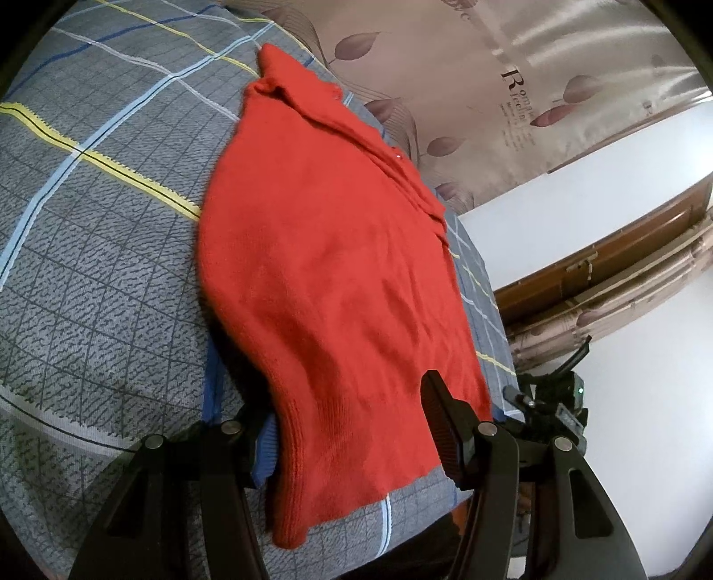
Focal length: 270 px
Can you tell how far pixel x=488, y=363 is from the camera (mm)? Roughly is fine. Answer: 441 mm.
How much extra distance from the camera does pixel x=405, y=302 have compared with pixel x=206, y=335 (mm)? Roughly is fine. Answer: 127 mm.
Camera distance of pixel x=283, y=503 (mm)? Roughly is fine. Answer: 83 mm.
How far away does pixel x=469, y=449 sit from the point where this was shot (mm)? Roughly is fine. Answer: 69 mm.
